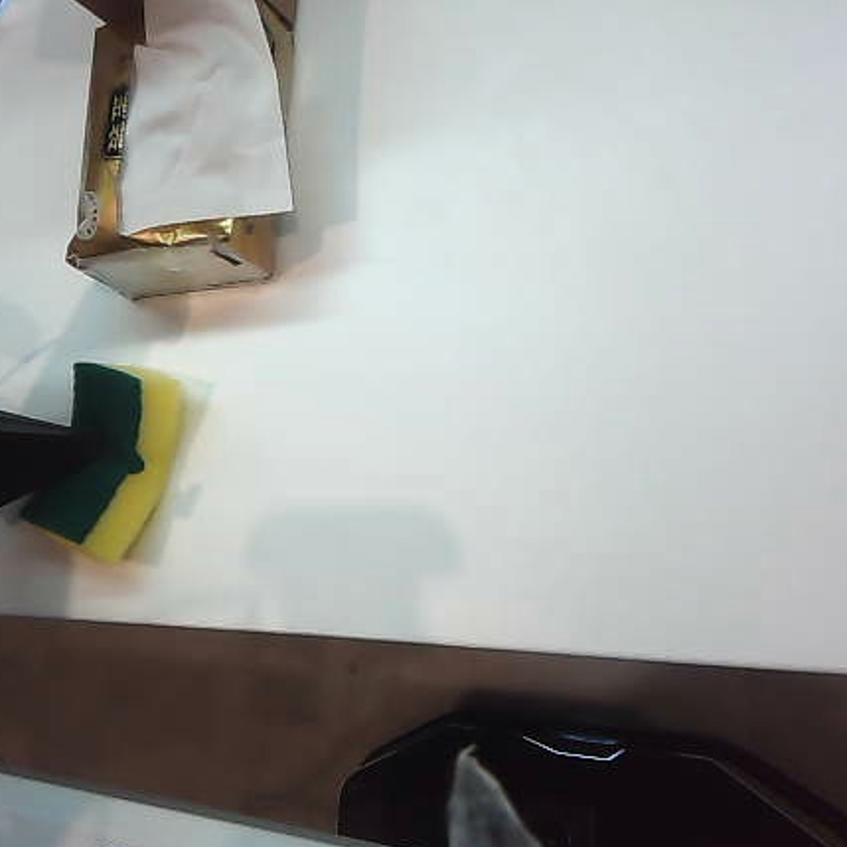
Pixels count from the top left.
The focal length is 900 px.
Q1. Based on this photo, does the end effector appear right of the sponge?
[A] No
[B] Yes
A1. [B]

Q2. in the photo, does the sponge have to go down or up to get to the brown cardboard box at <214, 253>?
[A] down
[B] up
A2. [B]

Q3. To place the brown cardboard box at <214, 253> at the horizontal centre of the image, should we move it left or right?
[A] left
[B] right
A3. [B]

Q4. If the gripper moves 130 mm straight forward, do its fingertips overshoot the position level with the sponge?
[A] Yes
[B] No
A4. [B]

